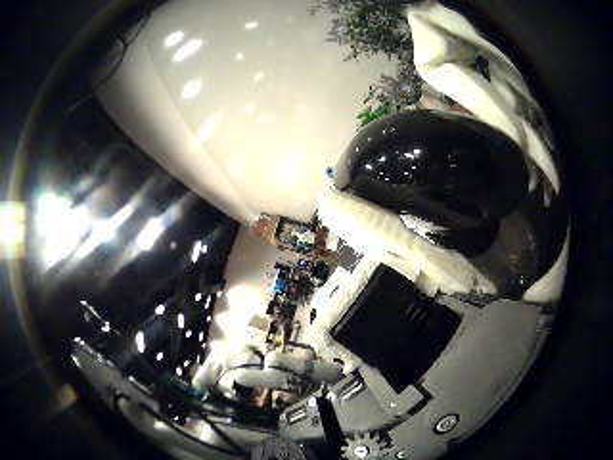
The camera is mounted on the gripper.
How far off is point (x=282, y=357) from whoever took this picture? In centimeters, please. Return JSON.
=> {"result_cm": 46.8}
